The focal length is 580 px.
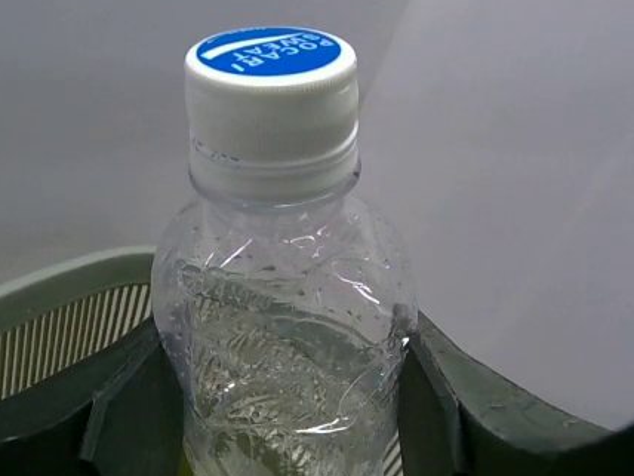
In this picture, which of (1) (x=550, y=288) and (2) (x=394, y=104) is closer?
(1) (x=550, y=288)

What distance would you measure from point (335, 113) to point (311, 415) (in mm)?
58

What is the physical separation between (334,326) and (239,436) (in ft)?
0.093

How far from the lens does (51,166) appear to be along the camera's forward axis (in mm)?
378

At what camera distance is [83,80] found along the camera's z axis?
362 mm

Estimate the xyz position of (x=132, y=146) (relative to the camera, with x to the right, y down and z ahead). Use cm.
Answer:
(-13.3, -6.6, 42.1)

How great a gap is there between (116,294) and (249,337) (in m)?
0.259

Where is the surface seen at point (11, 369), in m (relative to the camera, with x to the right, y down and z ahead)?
(-0.158, 0.068, 0.297)

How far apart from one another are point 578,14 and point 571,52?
3.2 centimetres

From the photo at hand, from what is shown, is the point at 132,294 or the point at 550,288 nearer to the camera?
the point at 132,294

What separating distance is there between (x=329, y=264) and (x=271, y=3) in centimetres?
38.6

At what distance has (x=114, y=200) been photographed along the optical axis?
437 millimetres

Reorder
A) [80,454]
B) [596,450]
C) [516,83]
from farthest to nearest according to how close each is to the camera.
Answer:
[516,83]
[80,454]
[596,450]

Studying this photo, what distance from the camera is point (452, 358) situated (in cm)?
10.4

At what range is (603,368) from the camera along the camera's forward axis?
0.527 m

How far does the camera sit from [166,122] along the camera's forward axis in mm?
434

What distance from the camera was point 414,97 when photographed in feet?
1.964

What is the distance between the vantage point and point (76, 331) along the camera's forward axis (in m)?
0.332

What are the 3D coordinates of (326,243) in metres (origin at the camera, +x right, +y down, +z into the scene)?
(0.002, 0.001, 0.114)

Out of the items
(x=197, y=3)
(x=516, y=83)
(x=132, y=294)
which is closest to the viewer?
(x=132, y=294)

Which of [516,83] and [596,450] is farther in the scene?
[516,83]

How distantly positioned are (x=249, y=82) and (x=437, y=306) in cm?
54.7

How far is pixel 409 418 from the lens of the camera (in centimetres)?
10.6
